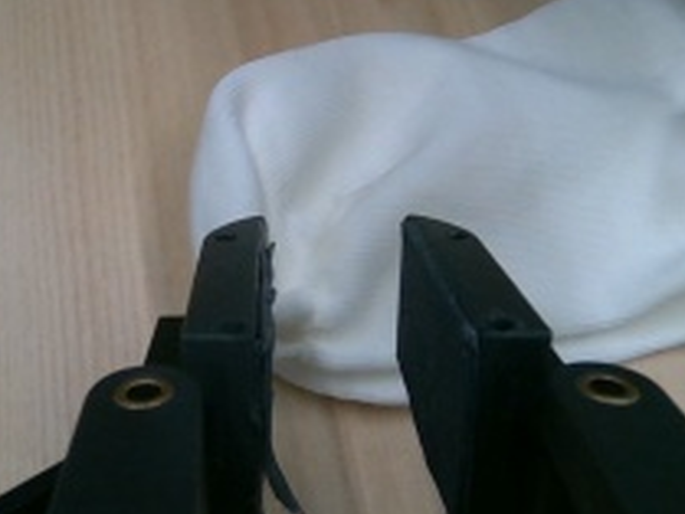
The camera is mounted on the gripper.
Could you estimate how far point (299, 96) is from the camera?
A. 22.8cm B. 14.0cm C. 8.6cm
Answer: B
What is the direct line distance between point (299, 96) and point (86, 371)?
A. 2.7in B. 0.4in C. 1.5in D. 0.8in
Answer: A
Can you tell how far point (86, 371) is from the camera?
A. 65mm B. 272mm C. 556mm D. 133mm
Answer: D
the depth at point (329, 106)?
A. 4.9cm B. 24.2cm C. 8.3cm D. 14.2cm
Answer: D
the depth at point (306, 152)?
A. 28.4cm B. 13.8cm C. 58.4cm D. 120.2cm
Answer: B
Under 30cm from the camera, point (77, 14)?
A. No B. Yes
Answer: B
